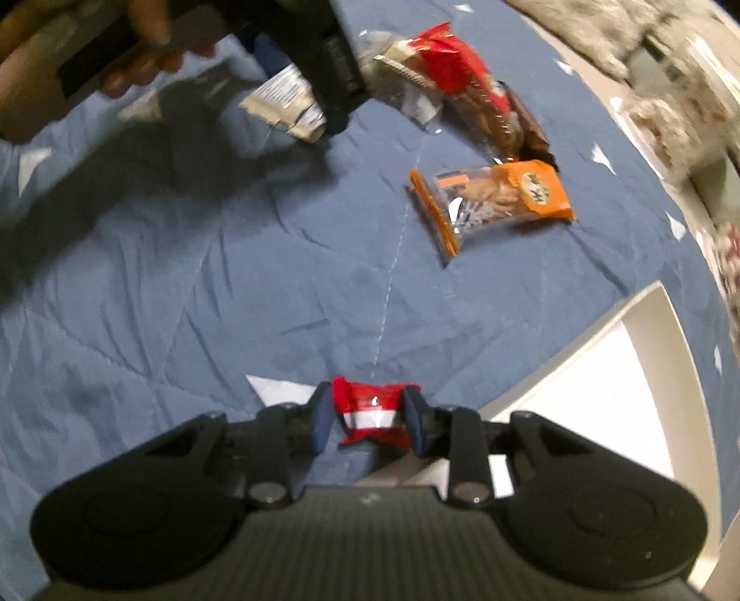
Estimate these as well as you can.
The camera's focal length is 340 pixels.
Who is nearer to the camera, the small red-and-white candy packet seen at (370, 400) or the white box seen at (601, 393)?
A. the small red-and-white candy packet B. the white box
A
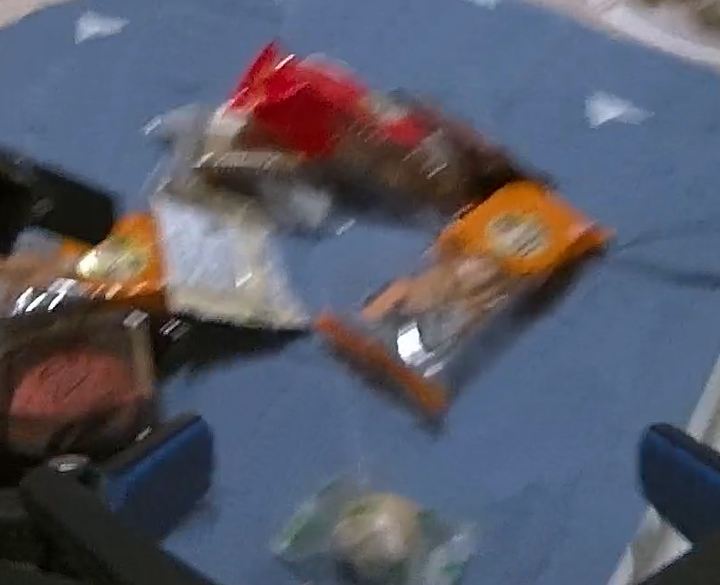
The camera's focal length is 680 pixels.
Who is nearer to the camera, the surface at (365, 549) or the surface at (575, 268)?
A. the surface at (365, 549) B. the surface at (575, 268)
A
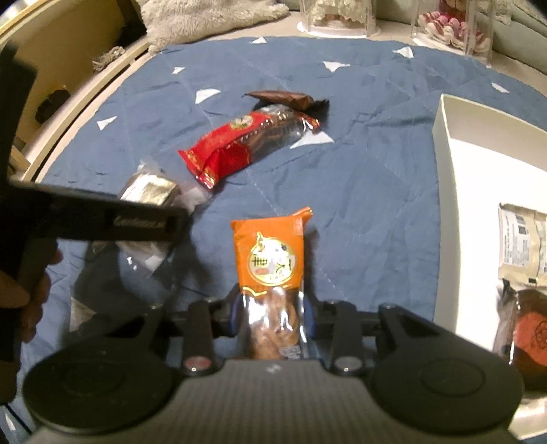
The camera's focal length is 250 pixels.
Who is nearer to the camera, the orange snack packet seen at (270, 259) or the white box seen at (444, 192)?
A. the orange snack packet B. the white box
A
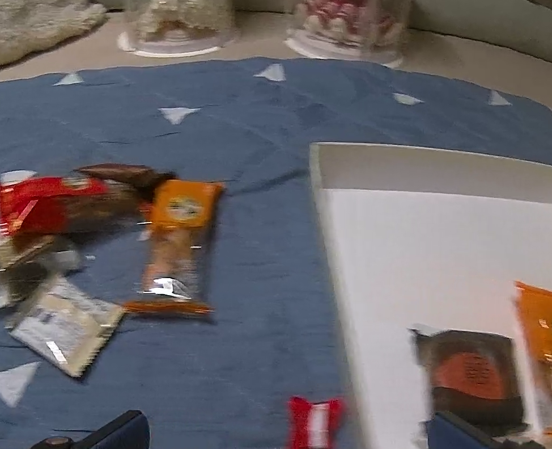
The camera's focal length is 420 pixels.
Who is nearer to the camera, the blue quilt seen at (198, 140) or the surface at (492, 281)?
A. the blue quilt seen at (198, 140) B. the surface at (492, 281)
B
